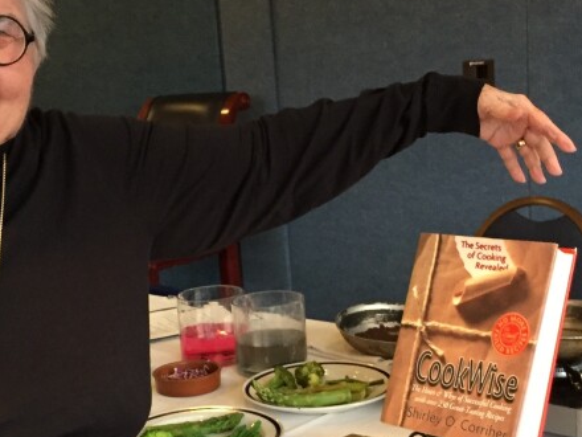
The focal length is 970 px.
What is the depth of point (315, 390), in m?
1.698
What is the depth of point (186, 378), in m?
1.731
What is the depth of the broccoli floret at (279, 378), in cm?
164.9
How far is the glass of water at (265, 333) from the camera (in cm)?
179.8
